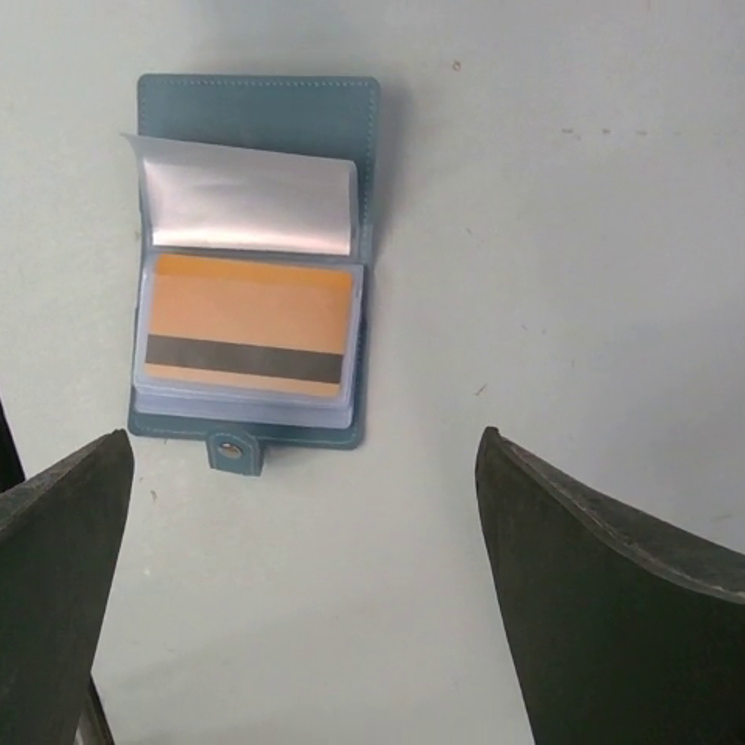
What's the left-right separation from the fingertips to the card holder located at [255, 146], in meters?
Looks like 0.020 m to the left.
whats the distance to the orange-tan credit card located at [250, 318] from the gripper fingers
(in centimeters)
14.8 cm away.
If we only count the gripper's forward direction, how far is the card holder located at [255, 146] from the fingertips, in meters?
Still 0.172 m.
